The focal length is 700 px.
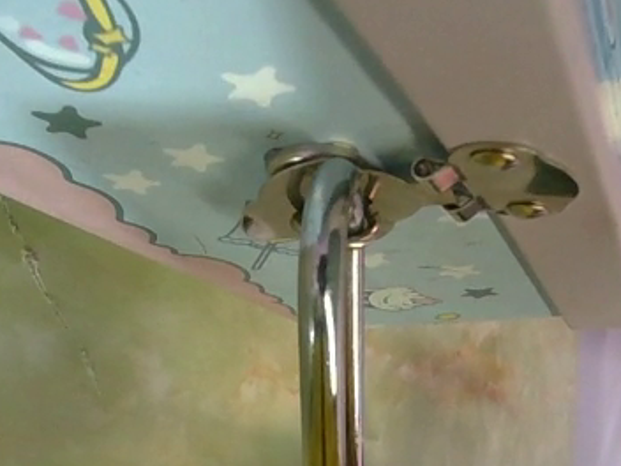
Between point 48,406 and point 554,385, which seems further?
point 554,385

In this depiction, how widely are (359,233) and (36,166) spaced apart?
0.126ft

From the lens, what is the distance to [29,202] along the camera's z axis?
91 millimetres

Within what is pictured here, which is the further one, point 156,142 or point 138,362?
point 138,362

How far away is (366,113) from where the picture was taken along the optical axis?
64 mm

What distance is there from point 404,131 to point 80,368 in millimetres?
77

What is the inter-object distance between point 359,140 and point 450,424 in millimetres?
246

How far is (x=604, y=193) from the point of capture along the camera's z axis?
0.07 meters

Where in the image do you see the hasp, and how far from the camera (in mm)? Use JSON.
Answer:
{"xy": [468, 184], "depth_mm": 72}

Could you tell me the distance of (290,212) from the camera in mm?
79

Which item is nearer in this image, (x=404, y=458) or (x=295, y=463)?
(x=295, y=463)

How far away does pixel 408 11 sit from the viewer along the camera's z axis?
4.8cm

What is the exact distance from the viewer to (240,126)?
0.223 ft

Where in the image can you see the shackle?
(327, 378)

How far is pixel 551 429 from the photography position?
19.27 inches

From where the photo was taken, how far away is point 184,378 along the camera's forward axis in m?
0.14

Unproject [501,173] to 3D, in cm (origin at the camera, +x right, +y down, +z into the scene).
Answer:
(1.9, -0.6, 7.0)

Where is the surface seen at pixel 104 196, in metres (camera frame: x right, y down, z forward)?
(-0.026, -0.004, 0.088)

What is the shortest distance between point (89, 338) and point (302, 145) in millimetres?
68
